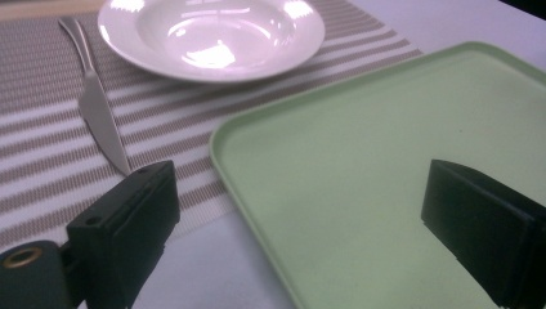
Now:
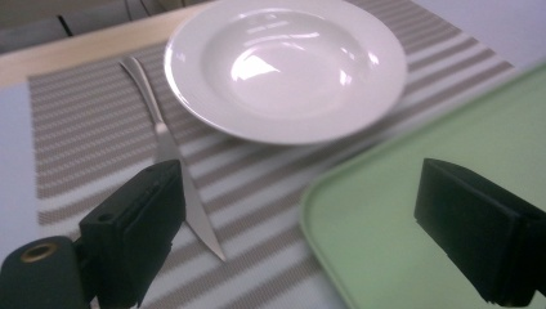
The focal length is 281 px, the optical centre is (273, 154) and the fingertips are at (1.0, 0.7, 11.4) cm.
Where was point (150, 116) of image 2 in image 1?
[81, 65]
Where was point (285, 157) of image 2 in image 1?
[209, 105]
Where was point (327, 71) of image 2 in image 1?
[257, 39]
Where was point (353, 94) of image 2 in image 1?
[276, 54]
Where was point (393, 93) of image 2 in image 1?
[308, 51]
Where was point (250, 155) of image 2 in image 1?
[175, 101]
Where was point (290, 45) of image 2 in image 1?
[224, 19]
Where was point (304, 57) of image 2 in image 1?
[237, 28]
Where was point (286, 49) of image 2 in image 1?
[220, 21]
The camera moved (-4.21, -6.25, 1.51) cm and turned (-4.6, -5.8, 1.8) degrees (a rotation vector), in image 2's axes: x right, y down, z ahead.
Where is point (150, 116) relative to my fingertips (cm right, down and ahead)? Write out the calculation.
Same point in image 1: (81, 65)
Lens distortion: small
Without the rotation = (81, 65) rotated by (4.6, 5.8, -1.8) degrees = (113, 51)
Shift in y = 51 - 116 = -65 px
Pixels from centre = 51 - 154 = -103 px
Depth = (focal length * move down - pixels from centre * move ahead) / shift = (281 * (-6.25) - (-103) * 1.51) / (-65) = (-1756.25 - (-155.53)) / (-65) = -1600.72 / (-65) = 24.6 cm
Right of the camera = (x - centre x) * depth / focal length = (150 - 273) * 24.6 / 281 = -10.8 cm
Down from the camera = (y - centre y) * depth / focal length = (116 - 154) * 24.6 / 281 = -3.3 cm
From the fingertips = (right, down, depth) - fingertips = (-10.8, -3.3, 24.6) - (1.0, 0.7, 11.4) = (-11.8, -4.0, 13.2) cm
Is that point where the fingertips would close? no
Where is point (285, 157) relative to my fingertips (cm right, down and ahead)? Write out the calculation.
Same point in image 1: (209, 105)
Lens distortion: small
Without the rotation = (209, 105) rotated by (4.6, 5.8, -1.8) degrees = (236, 84)
Shift in y = 84 - 157 = -73 px
Pixels from centre = 84 - 154 = -70 px
Depth = (focal length * move down - pixels from centre * move ahead) / shift = (281 * (-6.25) - (-70) * 1.51) / (-73) = (-1756.25 - (-105.7)) / (-73) = -1650.55 / (-73) = 22.6 cm
Right of the camera = (x - centre x) * depth / focal length = (285 - 273) * 22.6 / 281 = 1.0 cm
Down from the camera = (y - centre y) * depth / focal length = (157 - 154) * 22.6 / 281 = 0.2 cm
From the fingertips = (right, down, depth) - fingertips = (1.0, 0.2, 22.6) - (1.0, 0.7, 11.4) = (0.0, -0.5, 11.2) cm
Is that point where the fingertips would close? no
